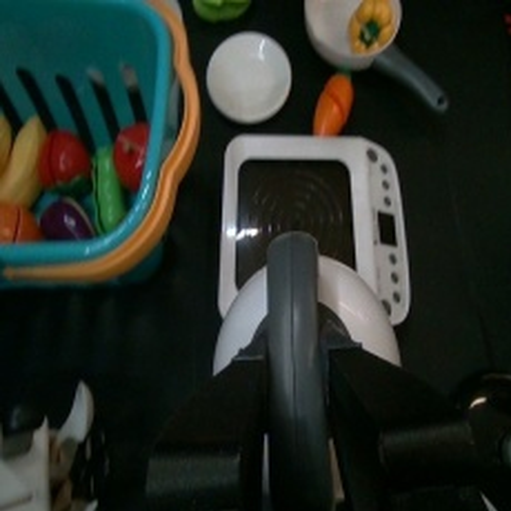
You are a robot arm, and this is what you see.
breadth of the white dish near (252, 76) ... 10 centimetres
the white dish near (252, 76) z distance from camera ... 41 centimetres
